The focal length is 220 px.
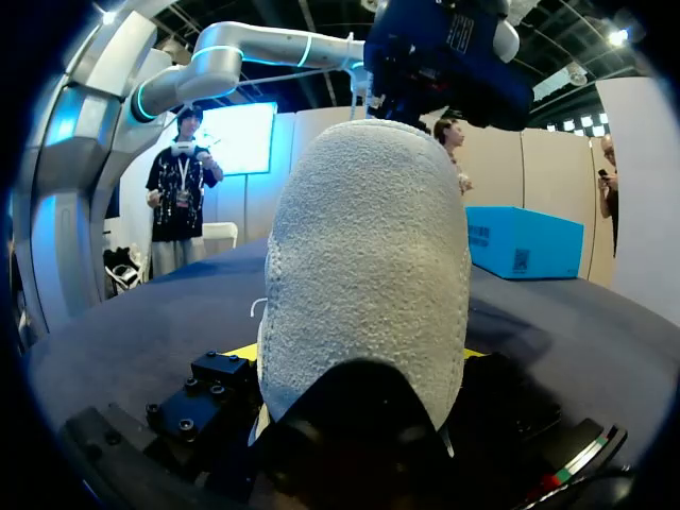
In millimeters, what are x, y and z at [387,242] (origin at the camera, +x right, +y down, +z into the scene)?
(9, -5, 60)

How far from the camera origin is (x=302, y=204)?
2.62 inches

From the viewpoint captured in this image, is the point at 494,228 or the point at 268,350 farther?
the point at 494,228

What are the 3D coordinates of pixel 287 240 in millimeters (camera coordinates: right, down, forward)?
(-21, -6, 67)

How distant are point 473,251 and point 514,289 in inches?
7.83

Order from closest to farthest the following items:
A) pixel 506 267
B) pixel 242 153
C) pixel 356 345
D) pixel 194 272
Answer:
1. pixel 356 345
2. pixel 194 272
3. pixel 506 267
4. pixel 242 153

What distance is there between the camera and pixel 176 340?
138 millimetres

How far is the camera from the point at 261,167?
1.583 meters

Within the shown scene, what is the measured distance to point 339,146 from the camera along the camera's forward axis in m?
0.067

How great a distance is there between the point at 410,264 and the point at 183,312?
0.802 feet

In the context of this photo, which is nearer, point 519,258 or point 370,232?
point 370,232

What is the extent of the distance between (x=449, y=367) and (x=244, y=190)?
1930 mm

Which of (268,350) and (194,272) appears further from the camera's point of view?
(194,272)

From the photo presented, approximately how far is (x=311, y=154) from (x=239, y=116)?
2067 mm

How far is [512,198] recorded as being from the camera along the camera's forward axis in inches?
63.79

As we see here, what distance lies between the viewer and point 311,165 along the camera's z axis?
0.069 m

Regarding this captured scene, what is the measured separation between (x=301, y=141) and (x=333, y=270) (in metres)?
2.079

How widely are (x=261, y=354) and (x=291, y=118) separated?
2.223 meters

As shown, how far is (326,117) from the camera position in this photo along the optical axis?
172.0 centimetres

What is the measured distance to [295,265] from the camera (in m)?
0.063

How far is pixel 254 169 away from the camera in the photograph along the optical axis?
157.5 cm

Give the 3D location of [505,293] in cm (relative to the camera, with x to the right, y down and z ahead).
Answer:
(23.2, 5.0, 28.6)

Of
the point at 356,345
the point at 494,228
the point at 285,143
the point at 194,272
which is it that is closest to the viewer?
the point at 356,345
